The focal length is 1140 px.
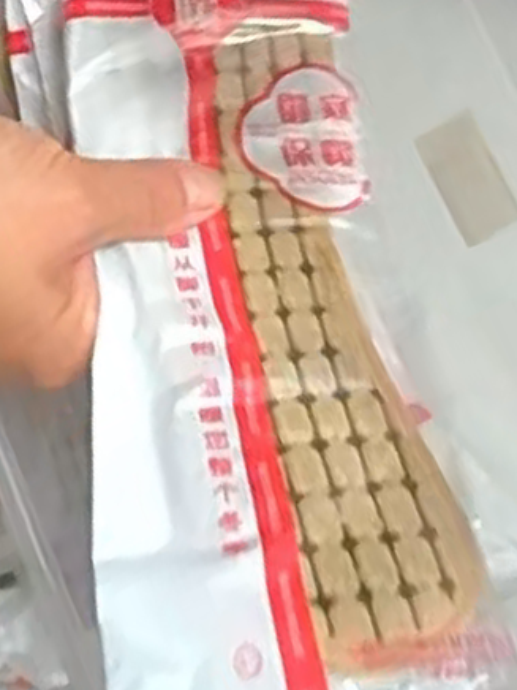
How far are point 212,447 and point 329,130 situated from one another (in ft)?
0.369

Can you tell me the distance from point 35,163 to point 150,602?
0.352ft

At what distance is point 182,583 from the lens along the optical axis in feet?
0.899

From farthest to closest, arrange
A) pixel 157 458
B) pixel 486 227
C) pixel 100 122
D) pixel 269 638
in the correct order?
pixel 486 227, pixel 100 122, pixel 157 458, pixel 269 638

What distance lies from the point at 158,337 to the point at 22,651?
0.247 meters

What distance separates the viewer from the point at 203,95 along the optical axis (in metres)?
0.341

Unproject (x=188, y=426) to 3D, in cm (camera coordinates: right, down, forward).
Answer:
(-1.8, 2.0, 29.6)

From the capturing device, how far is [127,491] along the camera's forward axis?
0.289 m

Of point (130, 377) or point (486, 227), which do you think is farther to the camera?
point (486, 227)

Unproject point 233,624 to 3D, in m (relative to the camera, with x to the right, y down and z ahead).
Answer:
(-0.006, 0.062, 0.268)

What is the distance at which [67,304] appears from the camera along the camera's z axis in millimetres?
290

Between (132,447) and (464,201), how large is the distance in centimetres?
15.0

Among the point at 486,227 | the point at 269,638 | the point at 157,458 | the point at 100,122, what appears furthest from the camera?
the point at 486,227

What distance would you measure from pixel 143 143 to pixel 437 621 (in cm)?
15.2

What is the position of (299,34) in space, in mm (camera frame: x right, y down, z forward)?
(13, -97, 353)

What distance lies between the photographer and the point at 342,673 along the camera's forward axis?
0.264 meters

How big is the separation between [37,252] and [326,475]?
0.091m

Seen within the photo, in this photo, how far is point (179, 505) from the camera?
28.5 centimetres

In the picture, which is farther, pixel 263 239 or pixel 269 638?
pixel 263 239

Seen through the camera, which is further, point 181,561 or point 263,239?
point 263,239

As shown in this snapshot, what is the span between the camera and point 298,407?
0.306m

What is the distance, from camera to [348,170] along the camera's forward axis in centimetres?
34.8

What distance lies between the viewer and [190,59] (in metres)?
0.342
